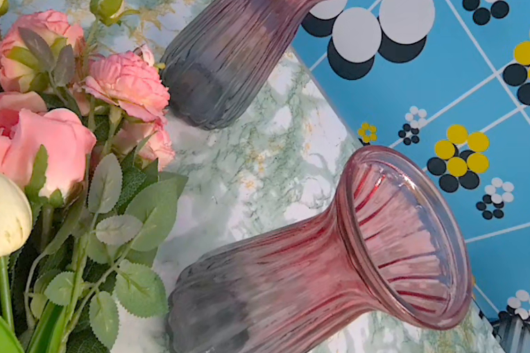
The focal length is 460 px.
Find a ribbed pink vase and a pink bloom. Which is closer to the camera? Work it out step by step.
Ribbed pink vase: at (220, 57), depth ≈ 44.6 cm
Pink bloom: at (123, 80), depth ≈ 34.5 cm
Depths: 34.5 < 44.6
Answer: pink bloom
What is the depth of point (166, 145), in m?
0.388
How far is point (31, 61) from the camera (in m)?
0.363
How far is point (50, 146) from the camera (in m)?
0.298
